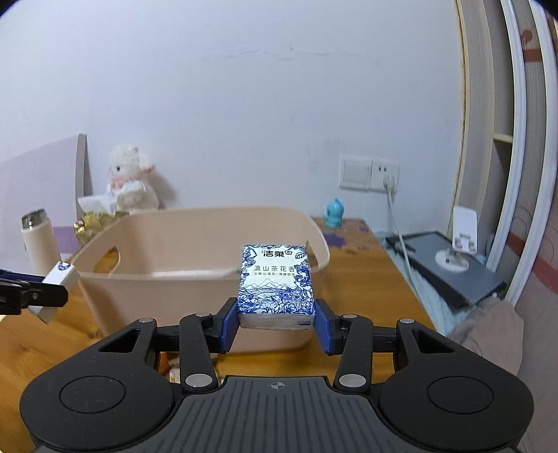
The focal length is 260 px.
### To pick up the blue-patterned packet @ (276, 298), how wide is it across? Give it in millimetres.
40 millimetres wide.

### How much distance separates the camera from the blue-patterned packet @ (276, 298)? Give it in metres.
It's about 0.138 metres away.

